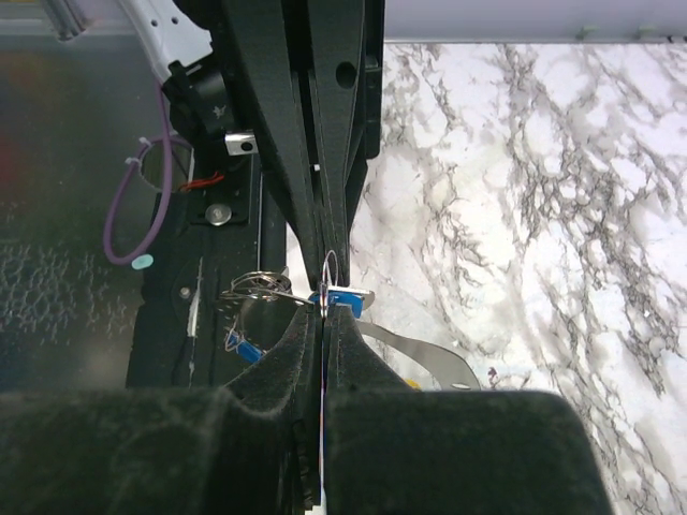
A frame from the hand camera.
- depth offset the surface at (117, 104) relative to the surface at (558, 366): 14.3 centimeters
- camera range to the surface at (453, 339): 44.2 centimeters
- sensor-to-surface at (547, 251) distance: 49.5 centimeters
- point-to-point distance the surface at (509, 212)–the surface at (630, 309): 17.1 centimeters
- 3D dist the surface at (117, 104) to the surface at (118, 93): 2.2 centimeters
- camera-to-surface at (630, 309) distance: 46.5 centimeters
